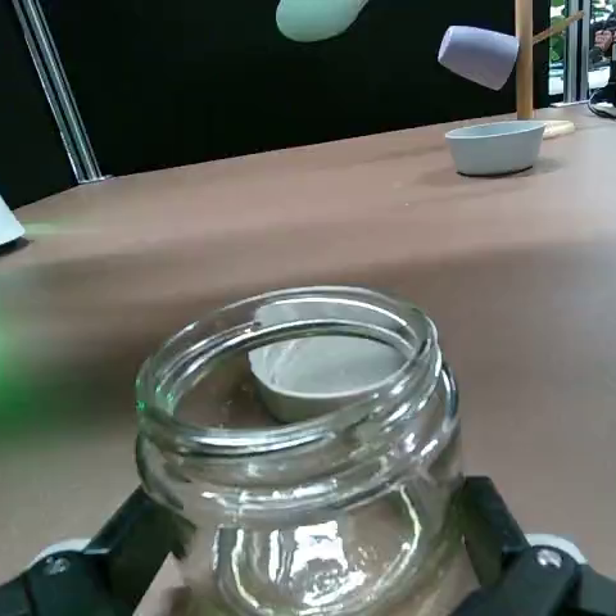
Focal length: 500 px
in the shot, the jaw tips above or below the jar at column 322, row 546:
above
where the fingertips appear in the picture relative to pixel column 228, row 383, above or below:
below
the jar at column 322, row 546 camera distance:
11.3 cm
